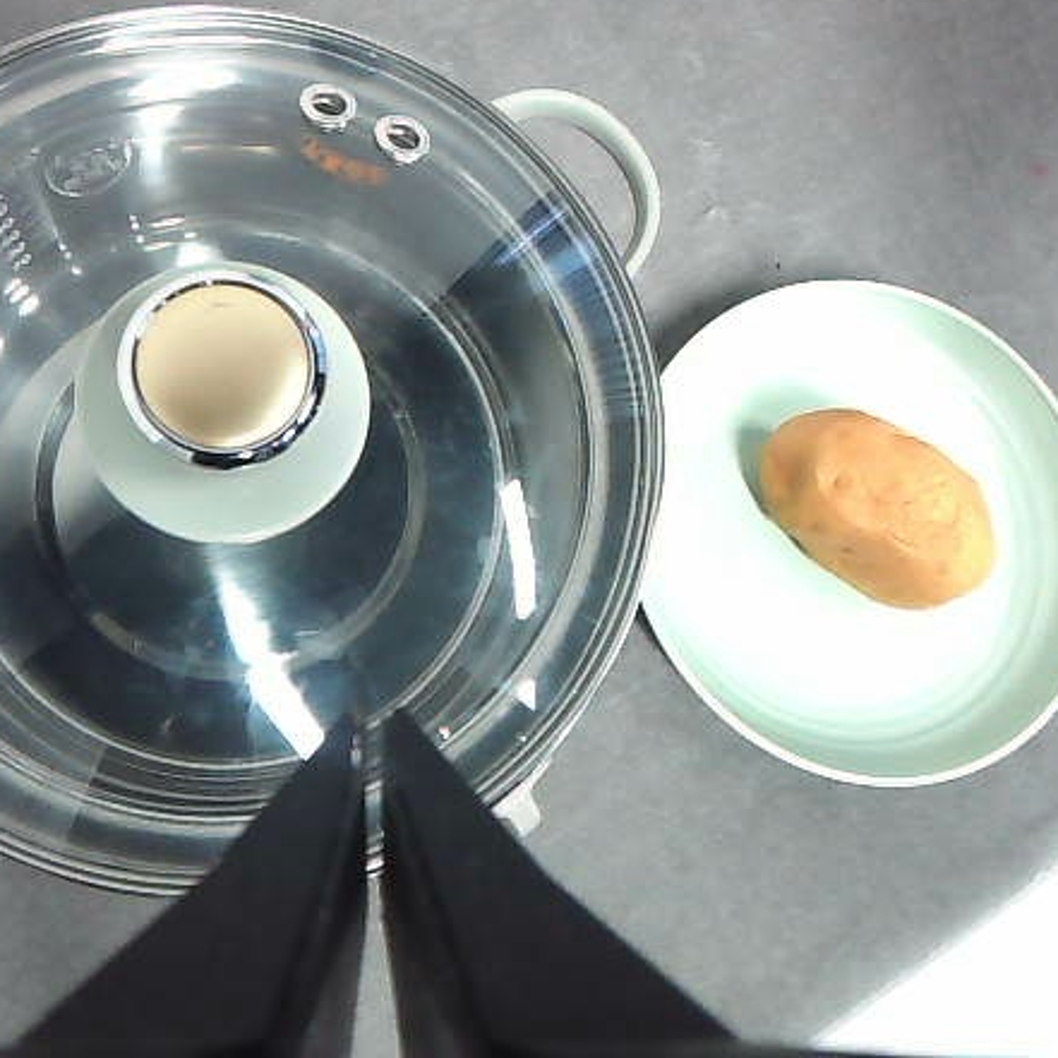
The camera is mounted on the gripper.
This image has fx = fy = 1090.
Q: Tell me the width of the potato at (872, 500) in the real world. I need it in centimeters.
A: 6.0cm
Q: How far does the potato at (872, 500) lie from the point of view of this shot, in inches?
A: 16.4in
